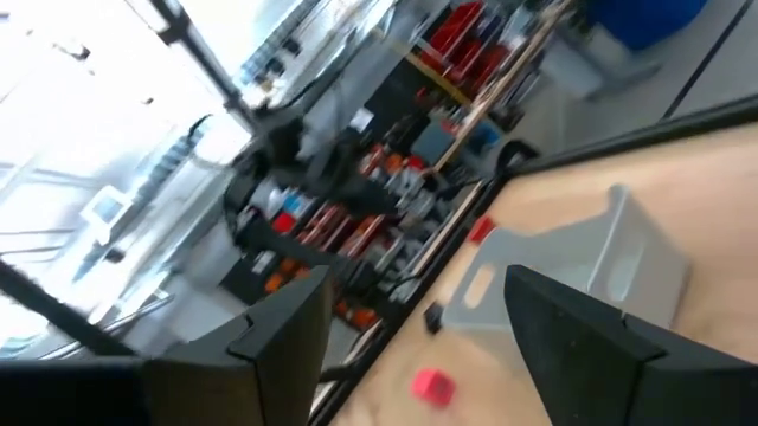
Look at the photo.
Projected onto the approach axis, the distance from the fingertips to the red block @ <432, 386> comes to 254 mm.
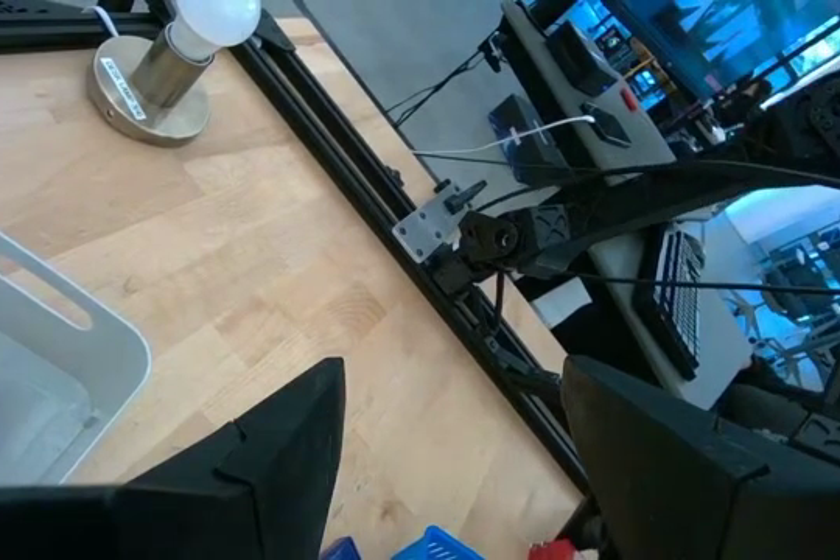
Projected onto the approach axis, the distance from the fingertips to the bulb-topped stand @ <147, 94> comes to 345 mm.
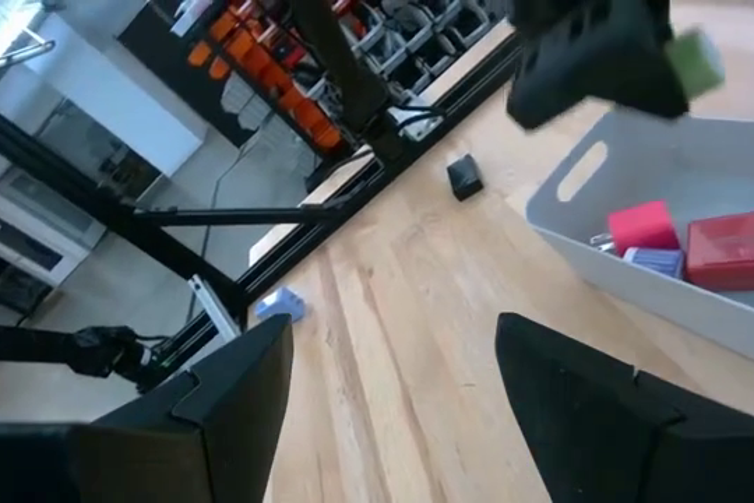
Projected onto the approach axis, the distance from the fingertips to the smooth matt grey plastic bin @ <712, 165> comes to 251 mm.
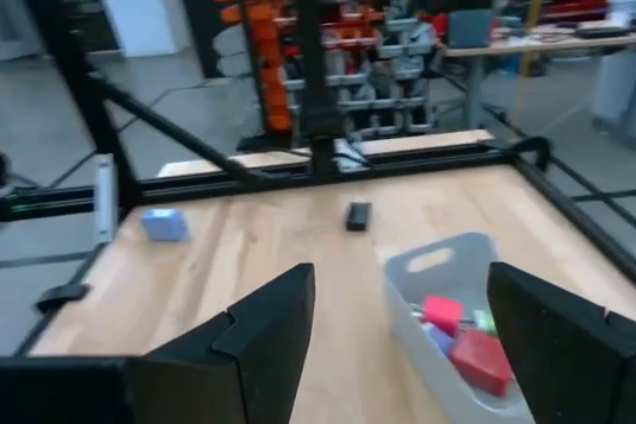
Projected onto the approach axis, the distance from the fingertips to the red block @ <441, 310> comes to 252 mm.
